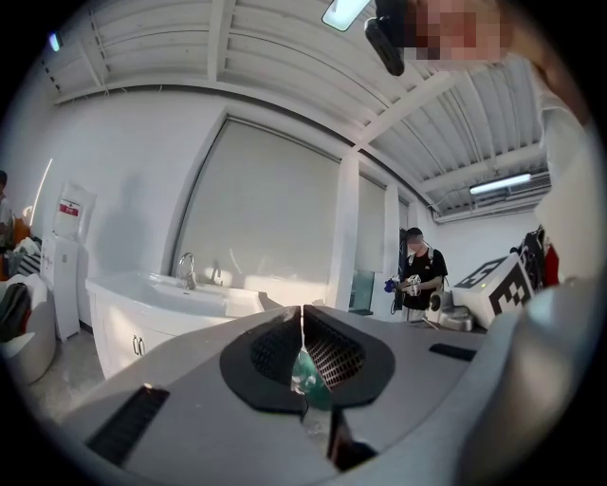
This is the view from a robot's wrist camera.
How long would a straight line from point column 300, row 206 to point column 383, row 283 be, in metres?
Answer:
1.58 metres
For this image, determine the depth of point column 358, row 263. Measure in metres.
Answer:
1.68 metres
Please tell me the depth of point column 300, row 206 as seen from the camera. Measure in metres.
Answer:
1.41 metres
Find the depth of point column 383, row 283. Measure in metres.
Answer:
1.85 metres
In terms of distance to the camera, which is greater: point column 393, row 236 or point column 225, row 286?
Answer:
Point column 393, row 236
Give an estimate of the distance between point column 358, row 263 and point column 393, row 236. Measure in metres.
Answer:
0.72 metres
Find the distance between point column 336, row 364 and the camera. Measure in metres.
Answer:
0.07 metres
